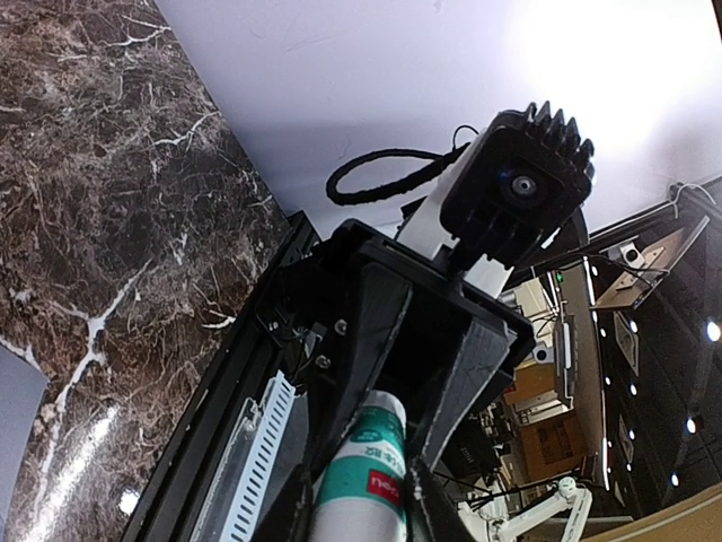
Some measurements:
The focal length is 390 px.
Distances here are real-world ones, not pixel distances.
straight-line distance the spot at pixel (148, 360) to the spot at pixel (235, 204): 28.0 cm
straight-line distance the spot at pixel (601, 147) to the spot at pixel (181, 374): 73.8 cm
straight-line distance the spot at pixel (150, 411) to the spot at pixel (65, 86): 32.9 cm
